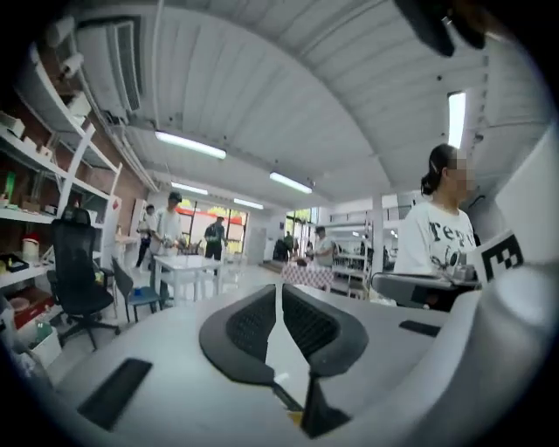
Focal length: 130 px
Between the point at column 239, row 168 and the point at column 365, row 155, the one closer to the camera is the point at column 365, row 155.
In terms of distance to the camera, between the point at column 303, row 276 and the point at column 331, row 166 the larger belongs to the point at column 331, row 166.
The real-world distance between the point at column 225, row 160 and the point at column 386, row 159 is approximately 344 cm.
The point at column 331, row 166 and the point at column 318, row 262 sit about 215 cm from each other.
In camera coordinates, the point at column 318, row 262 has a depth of 276 cm.
